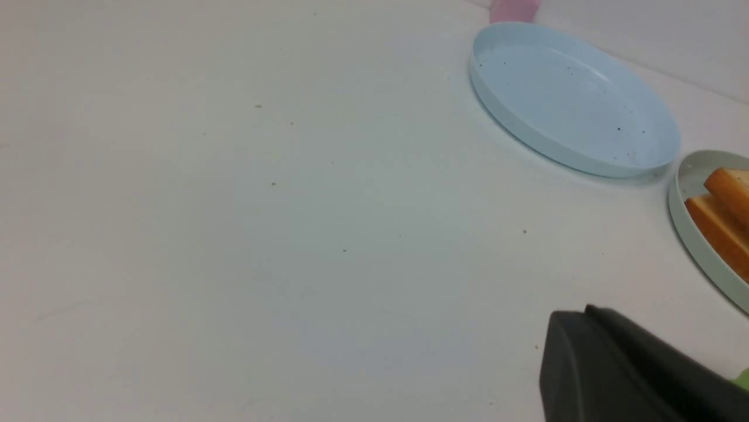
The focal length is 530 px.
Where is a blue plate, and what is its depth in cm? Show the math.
Location: (571, 100)
Edges: (472, 50), (676, 157)
Size in the image = sqrt((676 - 472)**2 + (157 - 50)**2) = 230 px
Actual size ~ 18.3 cm
Depth = focal length * actual size / size in the image = 530 * 18.3 / 230 = 42.2 cm
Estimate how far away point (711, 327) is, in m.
0.32
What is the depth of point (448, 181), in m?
0.34
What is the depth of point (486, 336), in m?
0.27
